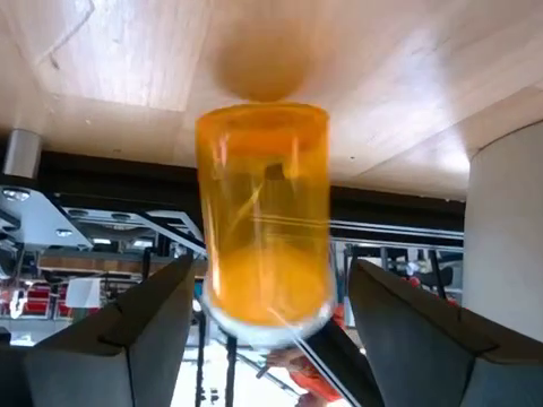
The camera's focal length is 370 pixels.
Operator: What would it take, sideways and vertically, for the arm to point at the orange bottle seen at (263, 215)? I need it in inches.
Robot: left: 0.1 in, up: 0.6 in
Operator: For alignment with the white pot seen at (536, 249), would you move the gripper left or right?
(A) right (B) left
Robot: (A)
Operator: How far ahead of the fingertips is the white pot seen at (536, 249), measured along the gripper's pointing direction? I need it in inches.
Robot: 0.7 in
